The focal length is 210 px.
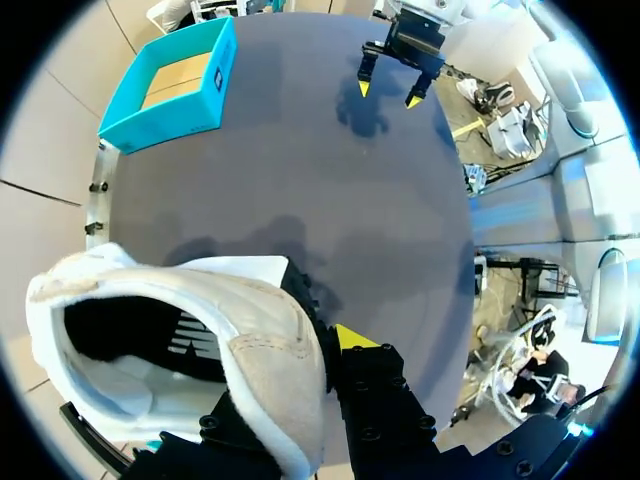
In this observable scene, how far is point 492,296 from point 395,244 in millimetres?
1743

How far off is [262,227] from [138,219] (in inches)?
12.55

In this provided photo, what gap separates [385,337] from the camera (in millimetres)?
428

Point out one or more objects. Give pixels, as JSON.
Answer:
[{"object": "white shoe", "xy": [266, 346]}]

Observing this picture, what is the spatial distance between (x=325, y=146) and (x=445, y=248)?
37.7 centimetres

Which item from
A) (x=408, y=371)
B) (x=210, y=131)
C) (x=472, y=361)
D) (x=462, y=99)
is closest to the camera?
(x=210, y=131)

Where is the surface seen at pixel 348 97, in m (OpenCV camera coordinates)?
(0.077, -0.379, 0.444)

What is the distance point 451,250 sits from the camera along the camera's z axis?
462 millimetres

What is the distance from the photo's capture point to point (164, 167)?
0.376m

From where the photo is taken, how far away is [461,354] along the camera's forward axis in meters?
0.461

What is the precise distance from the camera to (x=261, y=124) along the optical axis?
1.349 feet

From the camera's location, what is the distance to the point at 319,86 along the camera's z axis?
17.14 inches

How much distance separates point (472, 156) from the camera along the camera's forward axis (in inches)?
55.72

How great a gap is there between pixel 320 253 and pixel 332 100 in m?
0.378

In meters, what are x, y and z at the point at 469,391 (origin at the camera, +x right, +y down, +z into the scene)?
(1.535, 1.490, 1.333)

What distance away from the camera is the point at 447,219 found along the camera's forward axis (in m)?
0.464

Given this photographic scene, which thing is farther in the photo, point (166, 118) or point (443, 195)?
point (443, 195)

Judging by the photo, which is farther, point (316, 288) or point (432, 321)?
point (432, 321)
